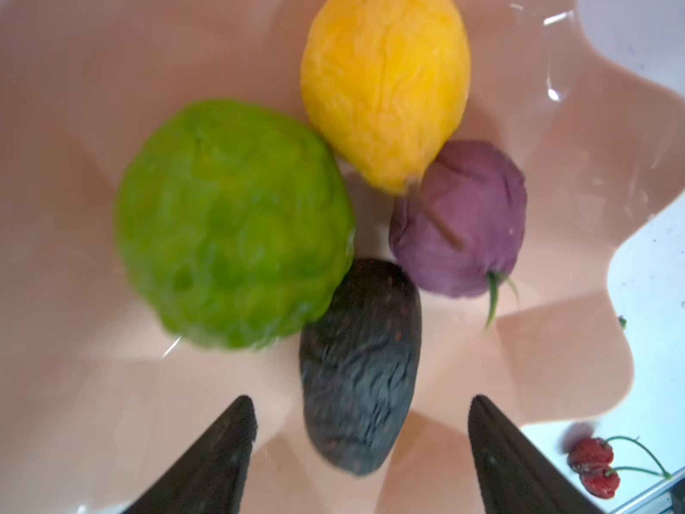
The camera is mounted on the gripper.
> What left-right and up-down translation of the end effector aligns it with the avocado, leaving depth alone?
Right 0.1 cm and up 0.2 cm
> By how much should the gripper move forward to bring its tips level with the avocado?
1.8 cm
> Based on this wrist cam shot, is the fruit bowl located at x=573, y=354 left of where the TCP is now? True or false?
False
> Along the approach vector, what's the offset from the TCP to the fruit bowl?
3.6 cm
